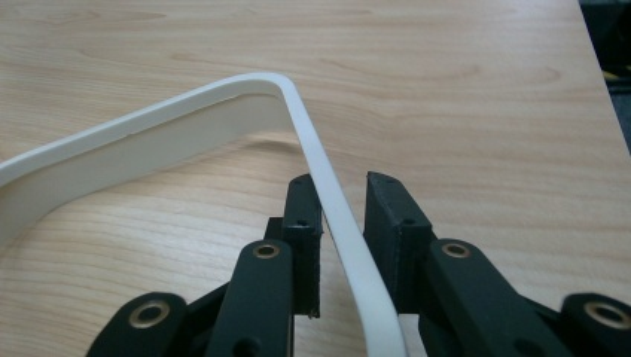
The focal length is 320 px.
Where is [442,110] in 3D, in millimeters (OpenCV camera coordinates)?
(71, -38, 180)

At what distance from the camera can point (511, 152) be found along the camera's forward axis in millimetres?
161

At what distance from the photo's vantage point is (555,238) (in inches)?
5.35

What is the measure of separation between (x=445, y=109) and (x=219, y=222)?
13.7cm

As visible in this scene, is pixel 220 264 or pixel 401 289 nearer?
pixel 401 289

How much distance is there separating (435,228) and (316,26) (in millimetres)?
172

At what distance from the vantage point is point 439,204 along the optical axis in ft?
0.496

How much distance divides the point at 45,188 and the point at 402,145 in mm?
197

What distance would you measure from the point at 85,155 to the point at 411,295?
0.607 feet

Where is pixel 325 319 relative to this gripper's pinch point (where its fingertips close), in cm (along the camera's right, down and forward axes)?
(-0.5, 5.1, 1.9)

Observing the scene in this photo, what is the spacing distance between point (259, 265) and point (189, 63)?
212 mm

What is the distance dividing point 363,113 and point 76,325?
17.5cm

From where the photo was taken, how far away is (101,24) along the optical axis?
28.2cm

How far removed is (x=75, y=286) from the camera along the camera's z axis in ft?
0.504

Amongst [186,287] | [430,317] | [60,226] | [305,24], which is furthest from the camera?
[305,24]

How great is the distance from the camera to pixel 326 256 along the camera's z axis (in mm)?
134

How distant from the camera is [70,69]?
0.824 ft

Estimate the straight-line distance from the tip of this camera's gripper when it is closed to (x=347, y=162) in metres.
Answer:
0.060

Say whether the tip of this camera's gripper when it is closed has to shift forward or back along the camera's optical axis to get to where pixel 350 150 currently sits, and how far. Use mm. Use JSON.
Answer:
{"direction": "forward", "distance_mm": 62}

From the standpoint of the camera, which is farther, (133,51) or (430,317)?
(133,51)

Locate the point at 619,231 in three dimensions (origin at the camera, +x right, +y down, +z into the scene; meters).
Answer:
(0.127, 0.022, 0.134)

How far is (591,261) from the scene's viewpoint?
130 mm

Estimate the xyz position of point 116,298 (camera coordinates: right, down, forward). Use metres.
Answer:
(-0.091, 0.055, 0.148)

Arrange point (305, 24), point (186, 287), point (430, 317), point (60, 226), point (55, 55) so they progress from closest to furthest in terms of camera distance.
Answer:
point (430, 317)
point (186, 287)
point (60, 226)
point (305, 24)
point (55, 55)

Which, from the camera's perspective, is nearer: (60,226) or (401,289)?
(401,289)

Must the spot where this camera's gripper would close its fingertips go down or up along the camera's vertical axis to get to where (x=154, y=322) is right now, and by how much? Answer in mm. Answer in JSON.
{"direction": "down", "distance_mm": 18}

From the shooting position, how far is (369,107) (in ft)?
0.619
